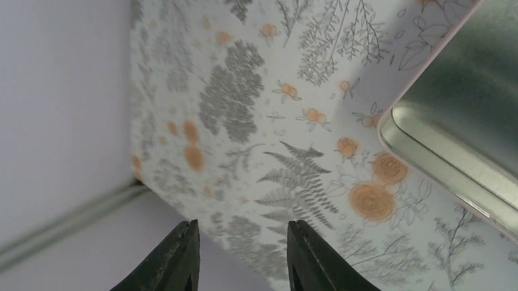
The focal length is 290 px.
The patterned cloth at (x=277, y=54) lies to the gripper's right.
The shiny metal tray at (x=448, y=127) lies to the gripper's right.
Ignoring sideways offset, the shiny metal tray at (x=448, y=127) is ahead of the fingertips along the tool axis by 127 millimetres.
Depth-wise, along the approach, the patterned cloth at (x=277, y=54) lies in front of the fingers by 218 millimetres.
